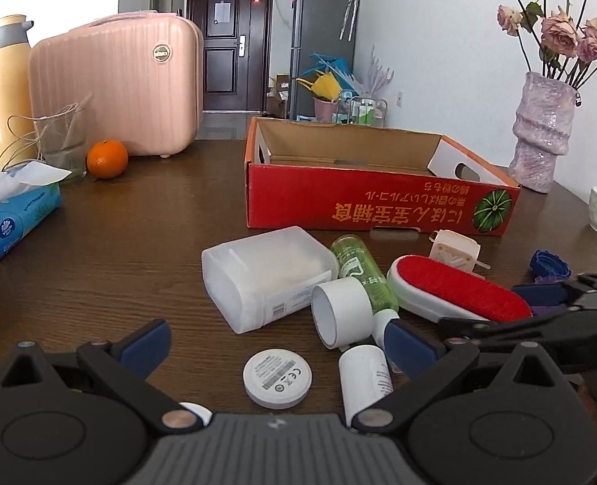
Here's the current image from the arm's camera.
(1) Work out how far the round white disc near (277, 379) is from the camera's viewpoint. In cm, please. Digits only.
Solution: 18.6
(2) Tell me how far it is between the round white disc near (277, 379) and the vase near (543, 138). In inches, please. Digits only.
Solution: 26.3
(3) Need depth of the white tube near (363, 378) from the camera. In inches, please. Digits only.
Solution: 6.8
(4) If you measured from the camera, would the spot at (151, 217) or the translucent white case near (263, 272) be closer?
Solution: translucent white case near (263, 272)
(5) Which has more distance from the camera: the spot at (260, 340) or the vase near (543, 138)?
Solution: vase near (543, 138)
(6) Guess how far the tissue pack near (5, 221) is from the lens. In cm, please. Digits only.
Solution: 25.1
